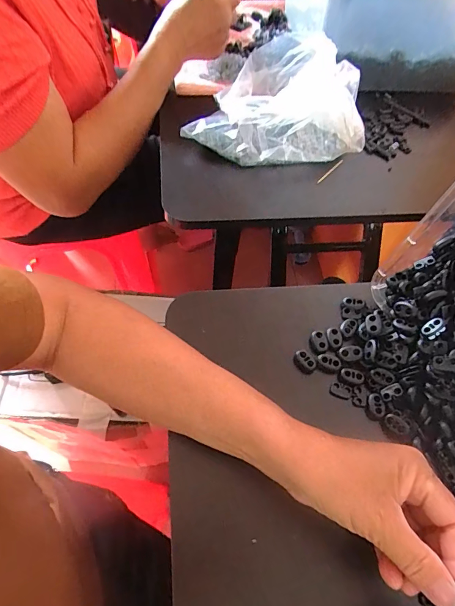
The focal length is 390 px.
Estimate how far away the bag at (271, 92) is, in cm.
48.2
